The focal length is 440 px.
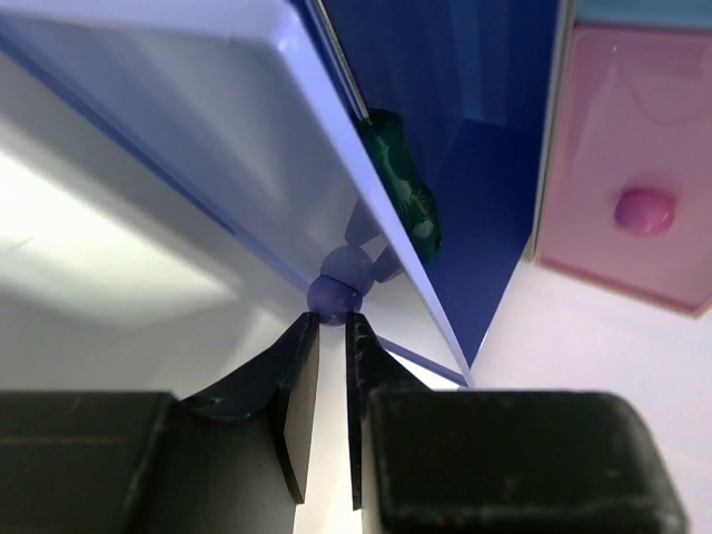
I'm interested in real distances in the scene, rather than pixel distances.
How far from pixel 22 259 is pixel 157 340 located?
4.9cm

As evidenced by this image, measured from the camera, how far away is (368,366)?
0.309 feet

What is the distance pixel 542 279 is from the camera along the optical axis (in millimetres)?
796

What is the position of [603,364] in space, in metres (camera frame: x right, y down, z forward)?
(0.419, 0.152, 0.709)

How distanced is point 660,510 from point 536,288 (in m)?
0.83

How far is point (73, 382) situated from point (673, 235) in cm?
20.2

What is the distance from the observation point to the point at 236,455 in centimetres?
5.1

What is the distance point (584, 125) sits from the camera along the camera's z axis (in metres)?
0.13

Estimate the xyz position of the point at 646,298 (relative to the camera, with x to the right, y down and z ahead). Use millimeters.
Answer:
(140, 13, 202)

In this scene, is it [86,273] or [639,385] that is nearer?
[86,273]

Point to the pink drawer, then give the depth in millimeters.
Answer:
(623, 145), 134 millimeters

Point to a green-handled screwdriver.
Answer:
[406,189]

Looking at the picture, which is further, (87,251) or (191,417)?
(87,251)

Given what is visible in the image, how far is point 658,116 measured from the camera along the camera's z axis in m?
0.12

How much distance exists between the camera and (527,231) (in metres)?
0.23

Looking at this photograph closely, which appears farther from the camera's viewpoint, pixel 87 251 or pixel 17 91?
pixel 87 251

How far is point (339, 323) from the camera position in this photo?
0.483 ft

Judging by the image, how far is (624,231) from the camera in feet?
0.52

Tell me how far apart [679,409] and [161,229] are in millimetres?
799
